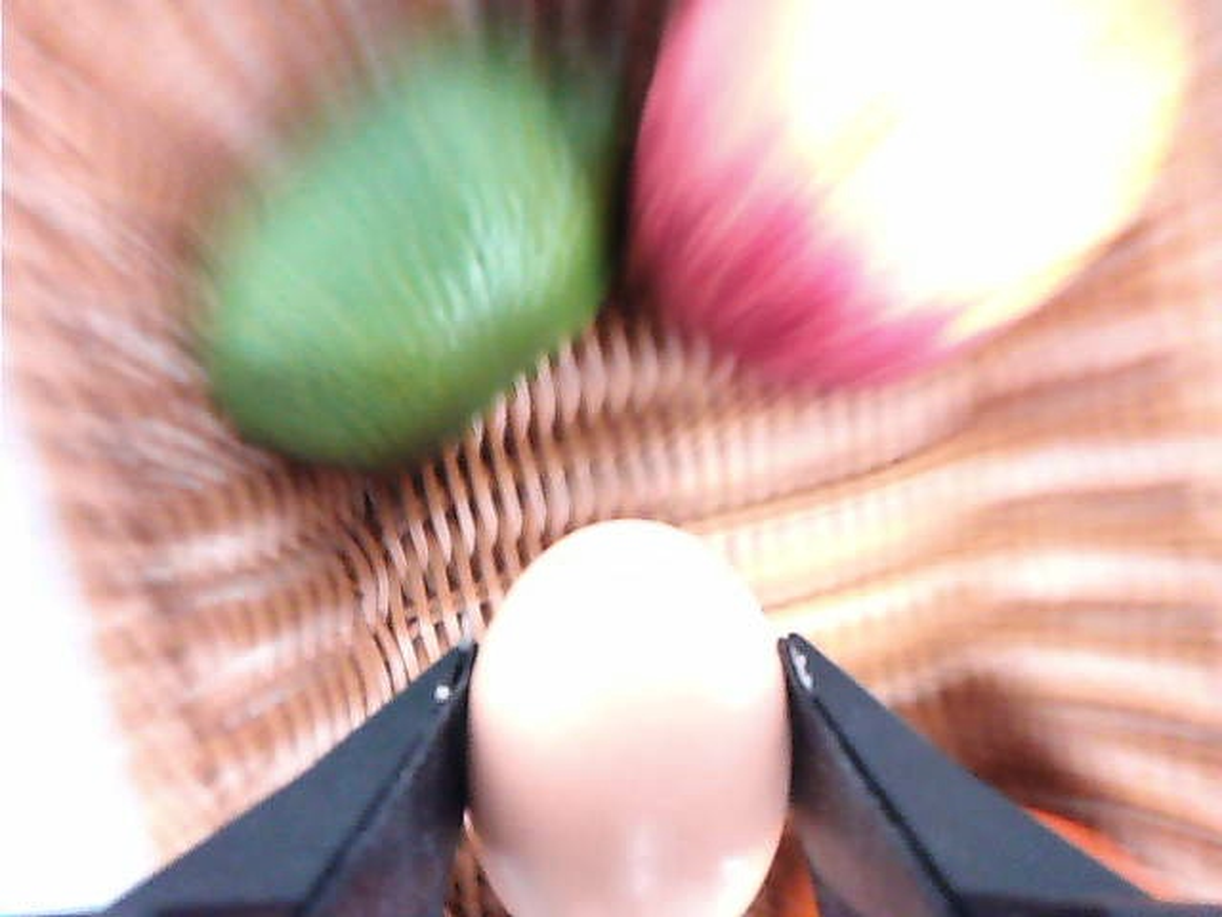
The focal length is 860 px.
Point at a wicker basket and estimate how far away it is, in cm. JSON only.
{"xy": [571, 478], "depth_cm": 19.1}
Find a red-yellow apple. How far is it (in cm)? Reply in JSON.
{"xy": [919, 172], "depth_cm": 12.1}
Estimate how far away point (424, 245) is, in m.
0.135
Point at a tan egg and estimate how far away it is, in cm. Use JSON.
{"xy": [625, 719], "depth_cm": 9.5}
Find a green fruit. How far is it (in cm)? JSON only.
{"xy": [401, 258], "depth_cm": 13.4}
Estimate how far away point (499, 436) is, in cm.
18.9
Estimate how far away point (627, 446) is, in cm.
19.1
